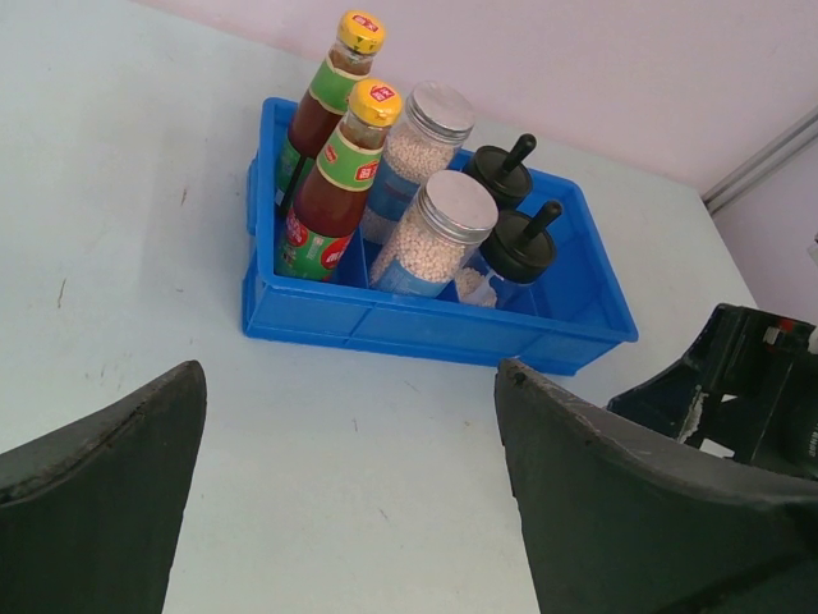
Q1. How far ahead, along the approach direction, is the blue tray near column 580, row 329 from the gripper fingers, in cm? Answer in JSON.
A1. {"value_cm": 20.2}

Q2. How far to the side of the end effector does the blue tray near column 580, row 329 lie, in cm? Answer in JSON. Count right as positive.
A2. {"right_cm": 19.4}

